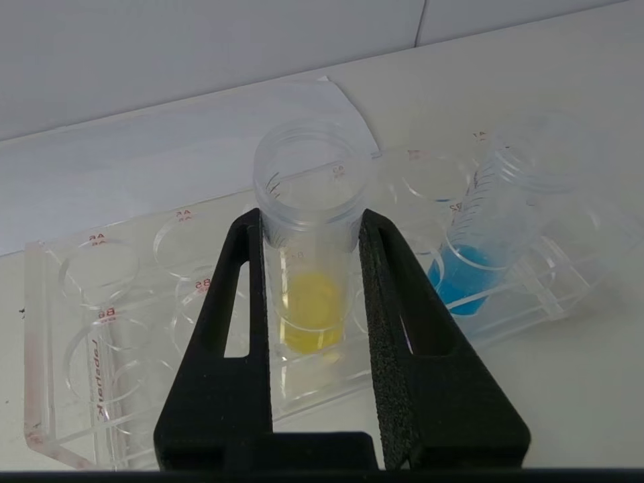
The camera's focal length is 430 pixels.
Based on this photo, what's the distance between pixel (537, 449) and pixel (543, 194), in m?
approx 0.126 m
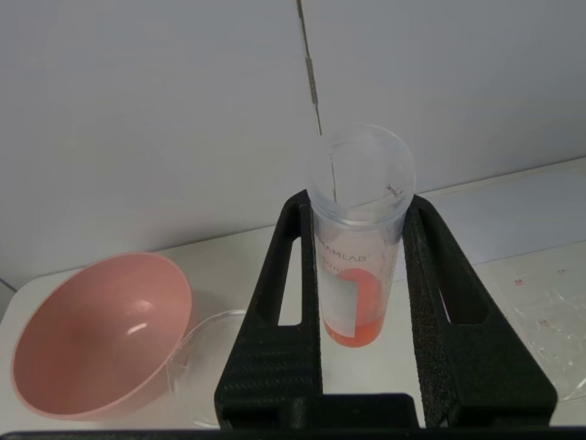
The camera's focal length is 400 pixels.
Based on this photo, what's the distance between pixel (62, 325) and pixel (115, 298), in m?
approx 0.049 m
